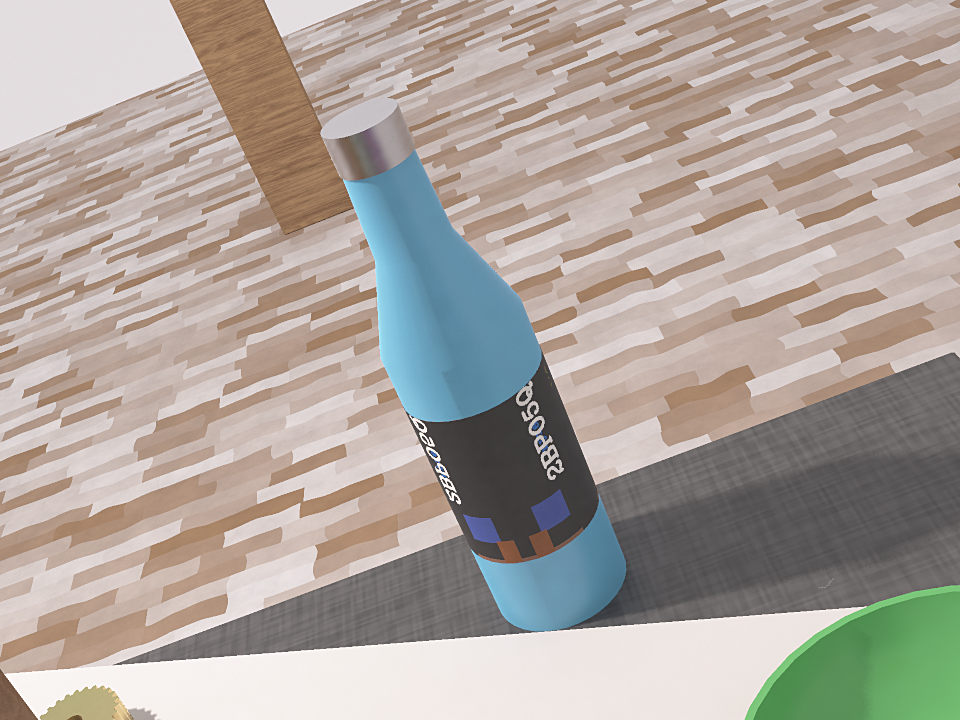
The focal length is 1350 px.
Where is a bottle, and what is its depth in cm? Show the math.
Location: (476, 387)
Endpoints: (399, 396), (534, 333)
Size in the image = √((534 − 399)² + (396 − 333)²) = 149 px
True size ≈ 5.8 cm
Distance from the camera = focal length × true size ÷ size in the image = 1350 × 5.8 ÷ 149 = 52.6 cm
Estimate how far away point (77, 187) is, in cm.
414.8
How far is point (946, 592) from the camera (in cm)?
46.3
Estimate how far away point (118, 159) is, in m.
4.24
